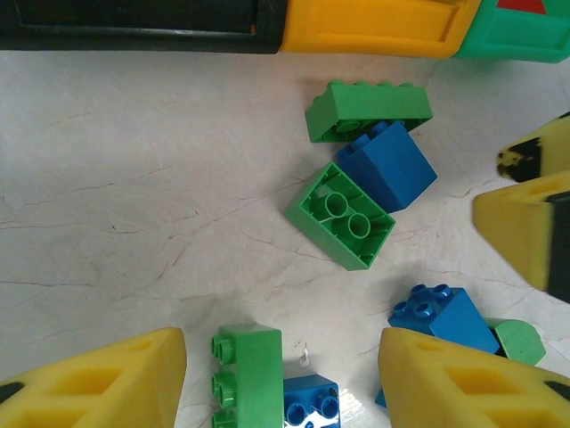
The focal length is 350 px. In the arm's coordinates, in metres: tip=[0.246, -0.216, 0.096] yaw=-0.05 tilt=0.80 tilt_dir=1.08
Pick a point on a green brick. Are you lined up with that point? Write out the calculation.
Green brick: pixel (248, 374)
Spot straight below the gripper: (229, 334)
Offset right in the image: about 0.006 m
Offset up in the image: about -0.015 m
Image right, in the arm's axes = (cos(yaw), sin(yaw)) = (cos(-0.05), sin(-0.05)) = (0.999, -0.050)
Image up, in the arm's axes = (-sin(yaw), cos(yaw)) = (0.050, 0.999)
Move = offset right * image right + offset up * image up = 0.006 * (0.999, -0.050) + (-0.015) * (0.050, 0.999) = (0.005, -0.015) m
Goal = tip + move = (0.246, -0.216) + (0.005, -0.015) = (0.251, -0.231) m
Distance to move = sqrt(0.005^2 + (-0.015)^2) = 0.016 m
Lined up (within 0.02 m)? 0.016 < 0.02, so yes
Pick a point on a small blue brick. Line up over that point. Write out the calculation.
Small blue brick: pixel (311, 403)
Spot straight below the gripper: (229, 334)
Offset right in the image: about 0.039 m
Offset up in the image: about -0.031 m
Image right, in the arm's axes = (cos(yaw), sin(yaw)) = (cos(-0.05), sin(-0.05)) = (0.999, -0.050)
Image up, in the arm's axes = (-sin(yaw), cos(yaw)) = (0.050, 0.999)
Move = offset right * image right + offset up * image up = 0.039 * (0.999, -0.050) + (-0.031) * (0.050, 0.999) = (0.037, -0.033) m
Goal = tip + move = (0.246, -0.216) + (0.037, -0.033) = (0.283, -0.249) m
Distance to move = sqrt(0.037^2 + (-0.033)^2) = 0.050 m
Already lined up (within 0.02 m)? 0.050 >= 0.02, so no
